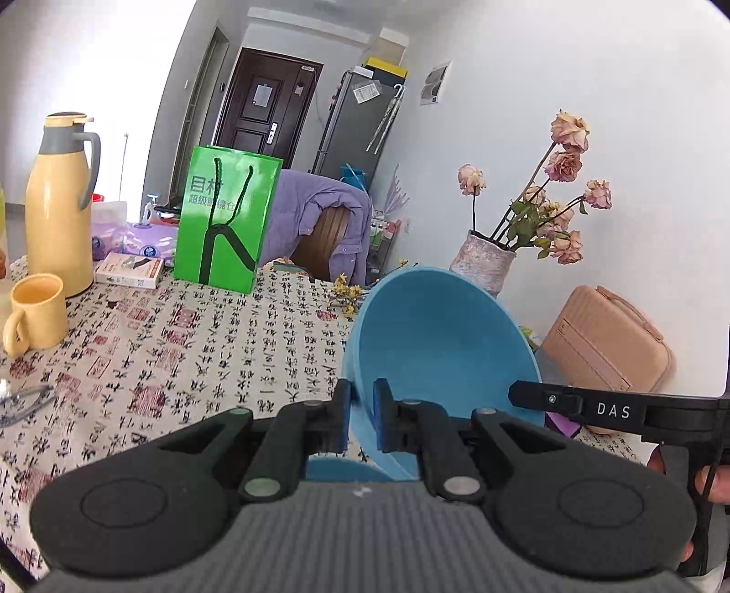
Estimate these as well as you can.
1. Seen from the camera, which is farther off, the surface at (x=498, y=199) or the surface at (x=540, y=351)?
the surface at (x=498, y=199)
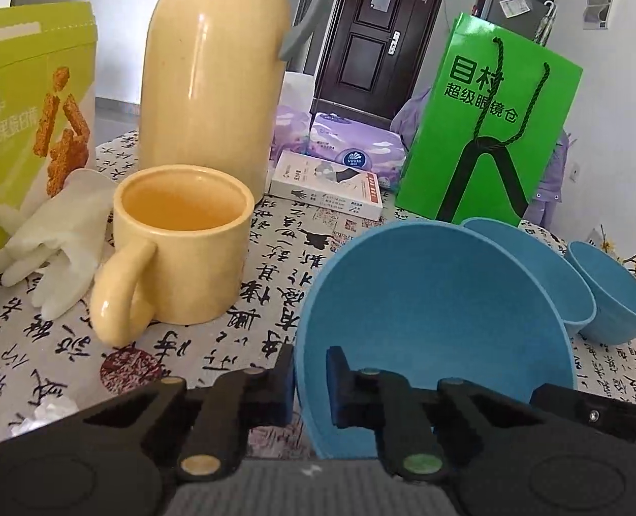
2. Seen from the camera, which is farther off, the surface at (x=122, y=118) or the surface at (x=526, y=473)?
the surface at (x=122, y=118)
